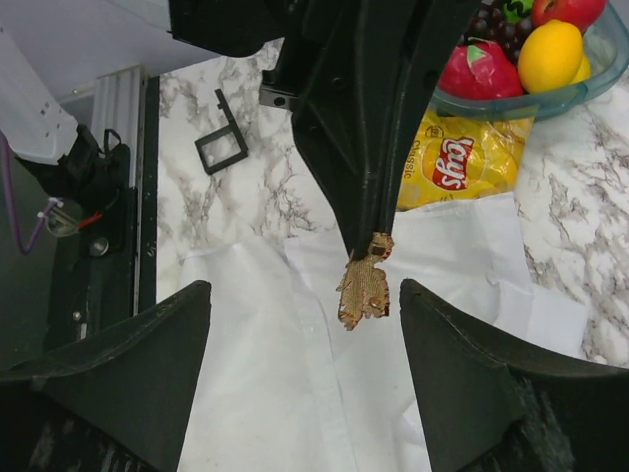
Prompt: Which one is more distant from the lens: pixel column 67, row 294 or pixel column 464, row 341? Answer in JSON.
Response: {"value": "pixel column 67, row 294"}

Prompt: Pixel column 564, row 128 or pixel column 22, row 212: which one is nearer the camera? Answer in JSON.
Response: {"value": "pixel column 564, row 128"}

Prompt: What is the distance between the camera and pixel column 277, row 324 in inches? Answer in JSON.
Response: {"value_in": 18.4}

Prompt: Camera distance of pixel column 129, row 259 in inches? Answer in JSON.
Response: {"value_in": 22.1}

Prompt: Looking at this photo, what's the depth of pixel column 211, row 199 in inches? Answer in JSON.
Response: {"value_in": 22.9}

